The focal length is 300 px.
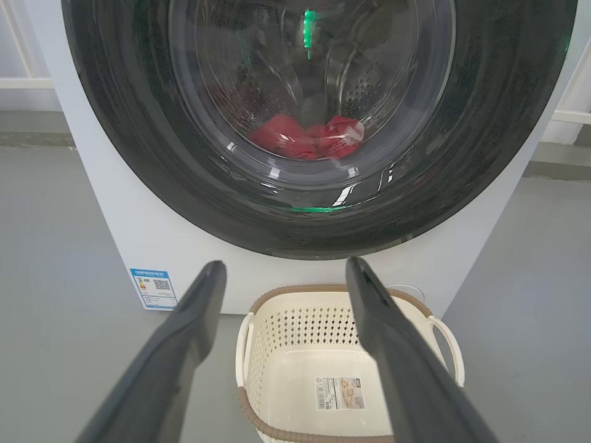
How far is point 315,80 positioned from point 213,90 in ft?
0.408

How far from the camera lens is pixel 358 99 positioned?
37.2 cm

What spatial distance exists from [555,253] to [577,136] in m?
0.772

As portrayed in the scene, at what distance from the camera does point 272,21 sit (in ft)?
1.051

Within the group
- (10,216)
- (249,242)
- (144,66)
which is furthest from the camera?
(10,216)

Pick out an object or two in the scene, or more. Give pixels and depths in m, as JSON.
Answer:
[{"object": "clothes", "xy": [305, 135], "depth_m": 0.416}]

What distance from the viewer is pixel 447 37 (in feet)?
0.961

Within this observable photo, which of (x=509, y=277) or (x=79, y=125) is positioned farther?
(x=509, y=277)

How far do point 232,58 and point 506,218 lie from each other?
0.914m

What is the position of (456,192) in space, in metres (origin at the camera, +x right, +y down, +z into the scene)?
(0.179, -0.032, 0.333)

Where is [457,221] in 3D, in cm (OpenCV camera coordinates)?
(22.4, 0.0, 41.5)

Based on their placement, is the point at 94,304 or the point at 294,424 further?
the point at 94,304

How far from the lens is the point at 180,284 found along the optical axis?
50.8cm

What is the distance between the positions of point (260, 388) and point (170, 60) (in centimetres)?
44.8

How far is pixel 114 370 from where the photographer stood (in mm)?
477

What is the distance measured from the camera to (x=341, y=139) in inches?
16.03

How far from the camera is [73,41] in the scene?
0.260 meters

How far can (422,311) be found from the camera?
449 millimetres
